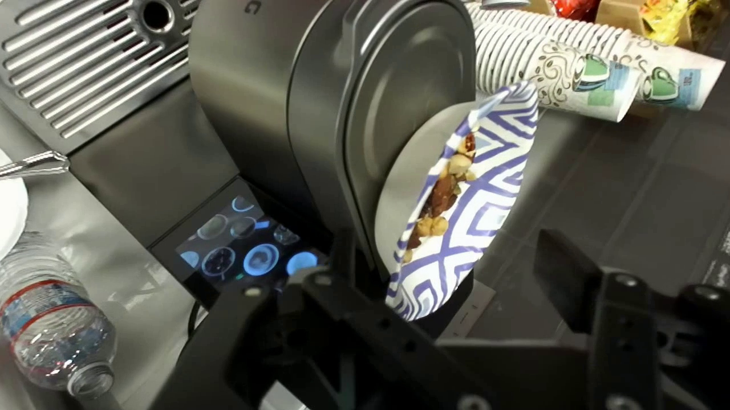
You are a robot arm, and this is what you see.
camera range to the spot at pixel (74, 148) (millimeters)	365
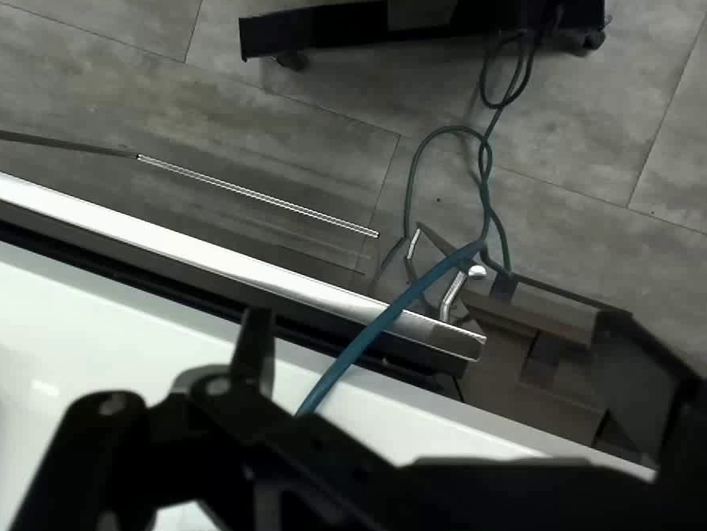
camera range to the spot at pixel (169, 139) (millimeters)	1221
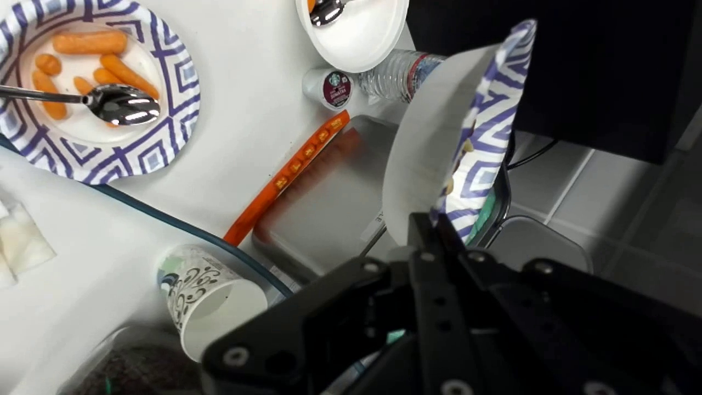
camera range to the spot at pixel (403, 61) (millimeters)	470
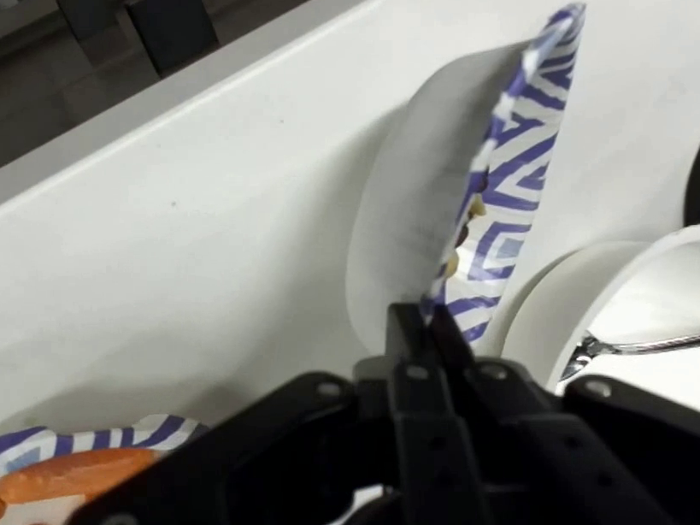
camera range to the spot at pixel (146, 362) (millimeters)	225
